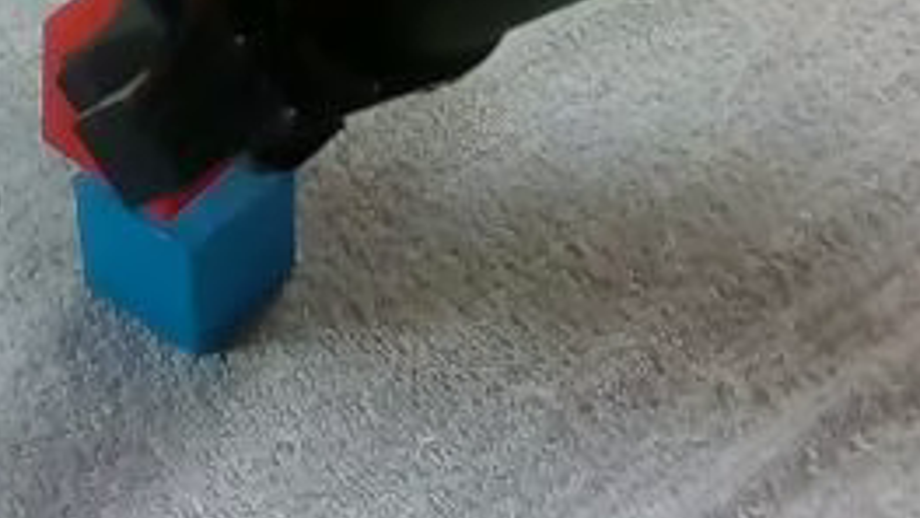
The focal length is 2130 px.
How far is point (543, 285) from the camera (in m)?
0.541
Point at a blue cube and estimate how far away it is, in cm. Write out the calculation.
Pixel: (194, 274)
Endpoints: (82, 259), (292, 259)
Span in the image = 292 - 82 = 210 px
True span ≈ 5.2 cm
Depth = focal length · true span / span in the image = 2130 · 5.2 / 210 = 52.7 cm
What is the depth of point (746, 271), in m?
0.545
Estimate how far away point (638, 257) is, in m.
0.548
